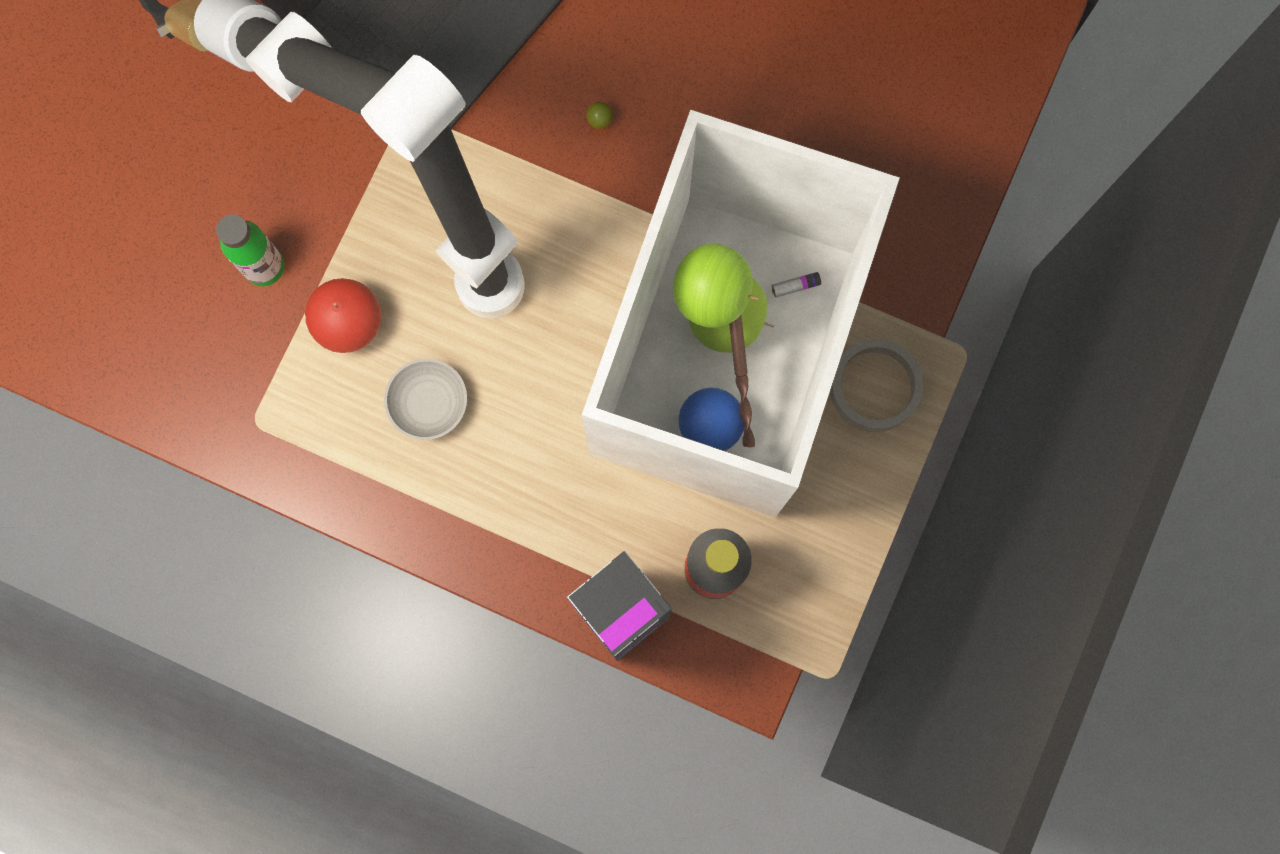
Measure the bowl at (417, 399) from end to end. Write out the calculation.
True size ≈ 8.3 cm
Opposite edges: (384, 399), (466, 399)
Size in pixels = 466 - 384 = 82 px
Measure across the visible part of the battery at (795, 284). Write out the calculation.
True size ≈ 5.2 cm
Opposite edges: (772, 291), (820, 278)
Size in pixels = sqrt((820 - 772)^2 + (291 - 278)^2) = 50 px
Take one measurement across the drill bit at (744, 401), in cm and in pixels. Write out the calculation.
True size ≈ 13.1 cm
Opposite edges: (735, 320), (749, 446)
Size in pixels = sqrt((749 - 735)^2 + (446 - 320)^2) = 127 px
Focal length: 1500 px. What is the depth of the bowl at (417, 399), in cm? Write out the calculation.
Distance from the camera = focal length * true size / size in pixels = 1500 * 8.3 / 82 = 151.8 cm
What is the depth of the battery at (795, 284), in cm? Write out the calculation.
Distance from the camera = focal length * true size / size in pixels = 1500 * 5.2 / 50 = 156.0 cm
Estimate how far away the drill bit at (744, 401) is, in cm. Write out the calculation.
Distance from the camera = focal length * true size / size in pixels = 1500 * 13.1 / 127 = 154.7 cm
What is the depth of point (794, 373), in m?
1.55
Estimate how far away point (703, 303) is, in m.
1.40
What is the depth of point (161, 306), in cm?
157.1
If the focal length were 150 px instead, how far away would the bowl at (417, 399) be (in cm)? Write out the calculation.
Distance from the camera = focal length * true size / size in pixels = 150 * 8.3 / 82 = 15.2 cm
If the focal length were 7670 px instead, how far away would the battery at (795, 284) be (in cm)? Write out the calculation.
Distance from the camera = focal length * true size / size in pixels = 7670 * 5.2 / 50 = 797.7 cm
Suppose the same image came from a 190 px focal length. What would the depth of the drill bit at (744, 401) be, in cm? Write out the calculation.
Distance from the camera = focal length * true size / size in pixels = 190 * 13.1 / 127 = 19.6 cm
